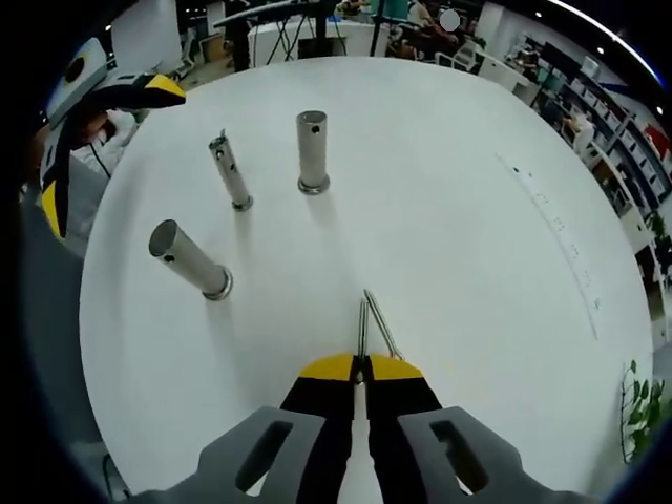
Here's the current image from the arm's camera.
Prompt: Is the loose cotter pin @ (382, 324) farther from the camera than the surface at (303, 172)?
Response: Nope.

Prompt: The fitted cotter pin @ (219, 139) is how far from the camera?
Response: 11cm.

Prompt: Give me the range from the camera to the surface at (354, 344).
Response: 12cm.

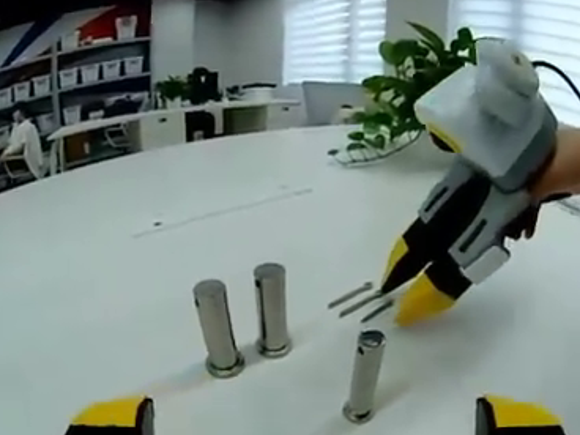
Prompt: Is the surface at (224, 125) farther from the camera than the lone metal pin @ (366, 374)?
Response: Yep.

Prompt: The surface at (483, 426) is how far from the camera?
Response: 8cm.

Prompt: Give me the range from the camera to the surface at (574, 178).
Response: 16cm.

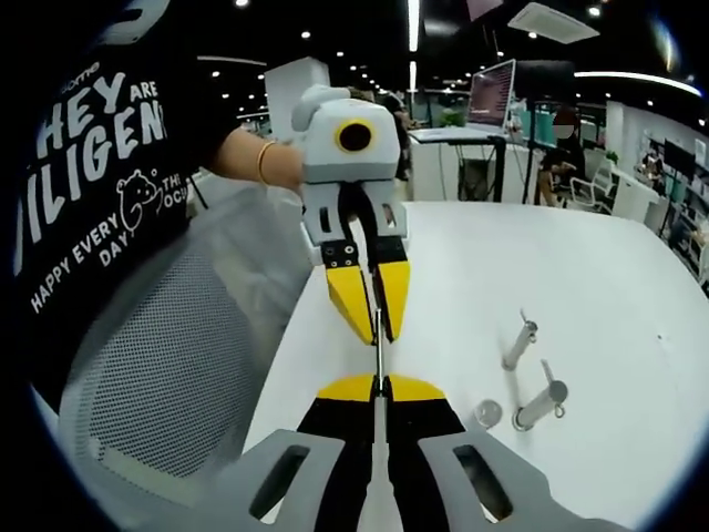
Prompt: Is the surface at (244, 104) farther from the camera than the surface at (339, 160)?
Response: Yep.

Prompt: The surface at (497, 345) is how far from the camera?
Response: 22cm.

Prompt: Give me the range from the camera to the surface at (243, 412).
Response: 21cm.

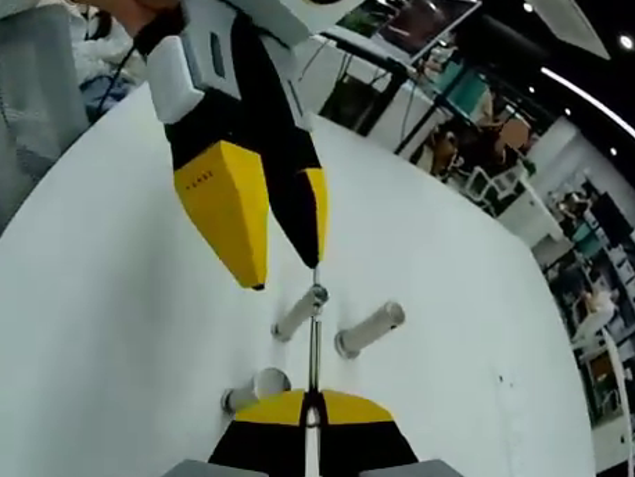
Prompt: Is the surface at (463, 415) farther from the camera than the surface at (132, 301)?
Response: Yep.

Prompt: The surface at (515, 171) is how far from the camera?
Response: 294cm.

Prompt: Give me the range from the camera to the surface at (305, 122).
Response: 15cm.

